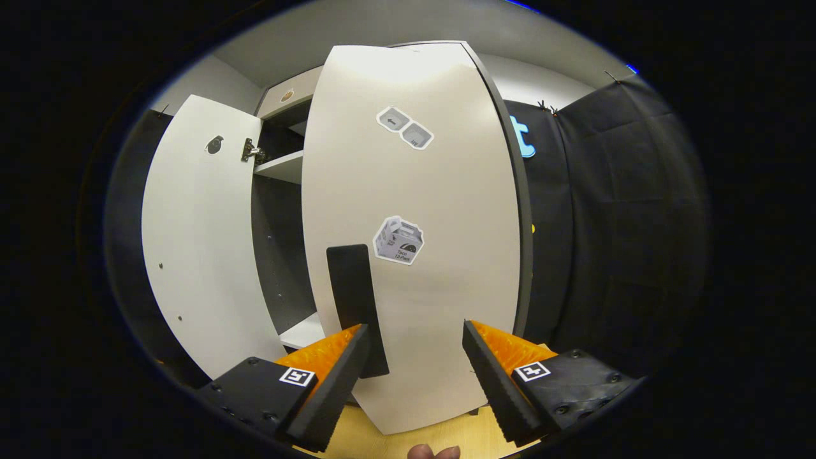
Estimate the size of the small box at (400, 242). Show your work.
Real size ≈ 5.5 cm
Endpoints: (378, 231), (418, 252)
Size in the image = √((418 − 378)² + (252 − 231)²) = 45 px
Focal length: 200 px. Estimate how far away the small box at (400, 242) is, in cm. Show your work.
Depth = focal length × real size / size in the image = 200 × 5.5 / 45 = 24.4 cm
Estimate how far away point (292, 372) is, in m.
0.07
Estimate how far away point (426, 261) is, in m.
0.24
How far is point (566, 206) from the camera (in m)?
0.84
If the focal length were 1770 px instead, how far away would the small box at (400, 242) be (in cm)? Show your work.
Depth = focal length × real size / size in the image = 1770 × 5.5 / 45 = 216.3 cm
